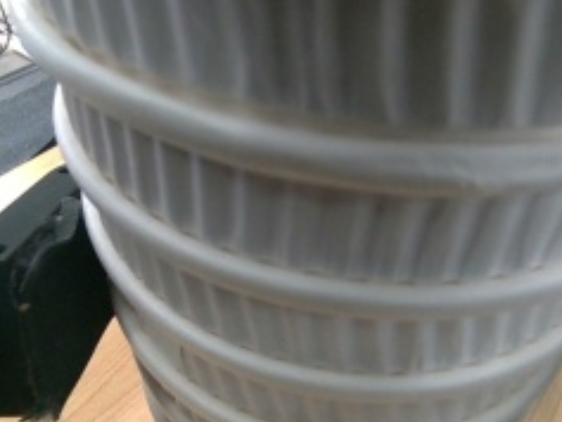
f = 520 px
nearer item, pixel x=473, y=420 vs pixel x=233, y=20	pixel x=233, y=20
pixel x=202, y=366 camera depth	69 mm
pixel x=8, y=401 camera range	75 mm
pixel x=247, y=404 observed depth	69 mm
sensor-to-pixel x=392, y=273 distance	52 mm
distance from pixel x=8, y=401 to pixel x=233, y=20	65 mm
